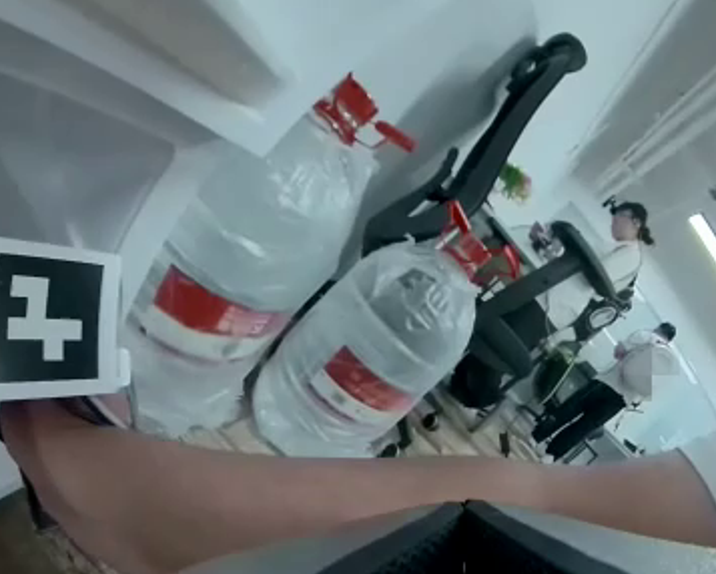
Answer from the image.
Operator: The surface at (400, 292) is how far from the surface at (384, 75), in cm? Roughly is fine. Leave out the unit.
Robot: 48
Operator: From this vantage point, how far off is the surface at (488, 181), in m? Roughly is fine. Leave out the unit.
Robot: 0.65
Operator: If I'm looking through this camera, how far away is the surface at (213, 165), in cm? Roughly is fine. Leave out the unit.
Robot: 31
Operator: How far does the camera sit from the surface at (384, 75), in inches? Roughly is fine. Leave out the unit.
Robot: 24
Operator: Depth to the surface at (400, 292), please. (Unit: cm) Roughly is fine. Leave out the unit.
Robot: 46
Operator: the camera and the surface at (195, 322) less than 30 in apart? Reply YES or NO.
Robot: YES
